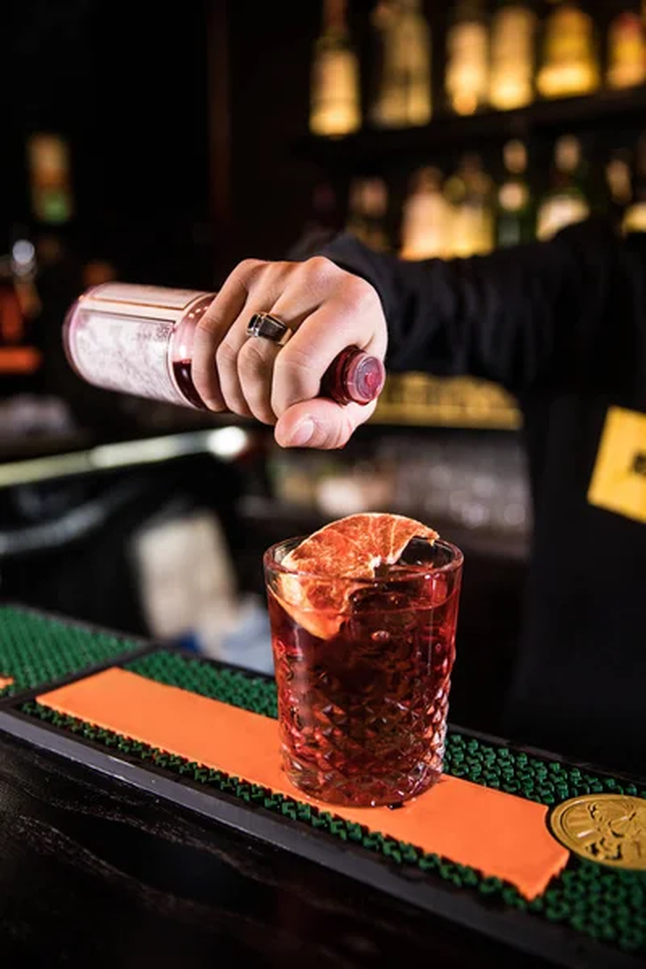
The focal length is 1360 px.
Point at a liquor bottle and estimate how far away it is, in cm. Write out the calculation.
Location: (163, 348)
Opposite edges: (63, 328), (380, 383)
Size in pixels = √((380 - 63)² + (383 - 328)²) = 322 px
Physical size ≈ 21.5 cm
Distance from the camera = focal length × physical size / size in pixels = 1360 × 21.5 / 322 = 90.8 cm
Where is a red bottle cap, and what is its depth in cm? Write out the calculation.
Location: (354, 378)
Opposite edges: (322, 388), (383, 367)
Size in pixels = √((383 - 322)² + (388 - 367)²) = 65 px
Physical size ≈ 3.8 cm
Distance from the camera = focal length × physical size / size in pixels = 1360 × 3.8 / 65 = 79.5 cm
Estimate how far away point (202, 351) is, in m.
0.843
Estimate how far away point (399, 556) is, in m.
0.813
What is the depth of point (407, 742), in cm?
79.2
